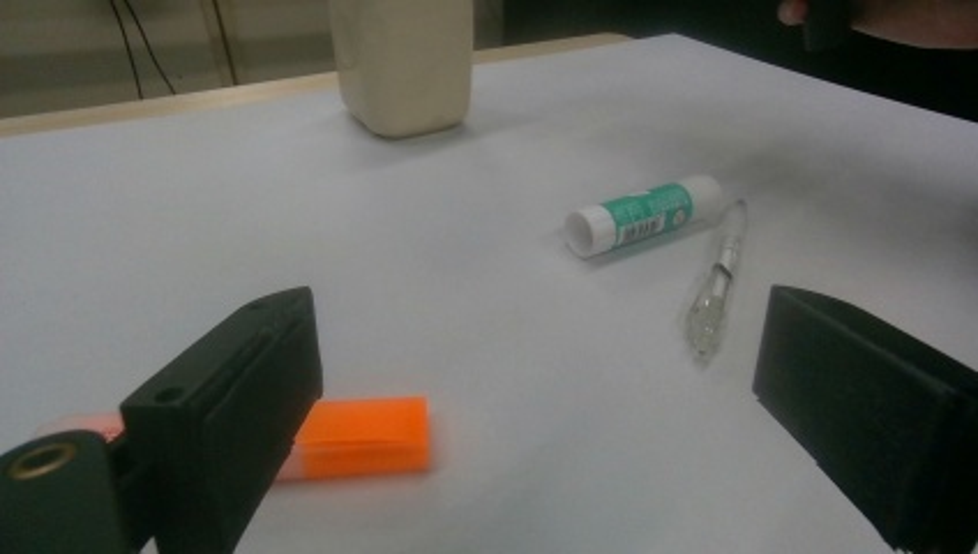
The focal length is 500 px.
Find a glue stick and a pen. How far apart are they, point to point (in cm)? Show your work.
Glue stick: at (647, 213), depth: about 26.7 cm
Pen: at (704, 317), depth: about 22.9 cm
Offset across the image: about 5.4 cm
Depth offset = 26.7 - 22.9 = 3.8 cm
Straight-line distance = sqrt(offset across the image^2 + depth offset^2) = sqrt(5.4^2 + 3.8^2) = 6.6 cm
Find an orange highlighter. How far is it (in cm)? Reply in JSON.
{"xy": [360, 437], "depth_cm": 16.4}
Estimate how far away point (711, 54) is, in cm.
59.0
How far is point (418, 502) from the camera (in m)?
0.163
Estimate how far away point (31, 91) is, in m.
1.098
